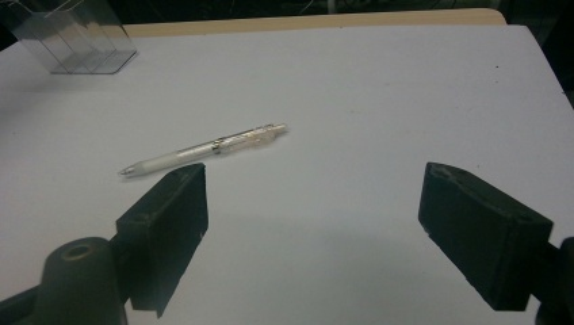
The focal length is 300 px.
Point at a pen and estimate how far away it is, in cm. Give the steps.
Position in the image: (203, 148)
Endpoints: (124, 175), (285, 129)
Size in pixels = √((285 - 124)² + (175 - 129)²) = 167 px
Physical size ≈ 14.3 cm
Distance from the camera = focal length × physical size / size in pixels = 300 × 14.3 / 167 = 25.7 cm
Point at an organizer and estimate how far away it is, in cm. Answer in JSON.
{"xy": [71, 37], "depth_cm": 36.7}
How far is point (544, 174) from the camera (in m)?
0.195
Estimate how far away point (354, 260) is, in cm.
17.7
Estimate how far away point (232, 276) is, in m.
0.182
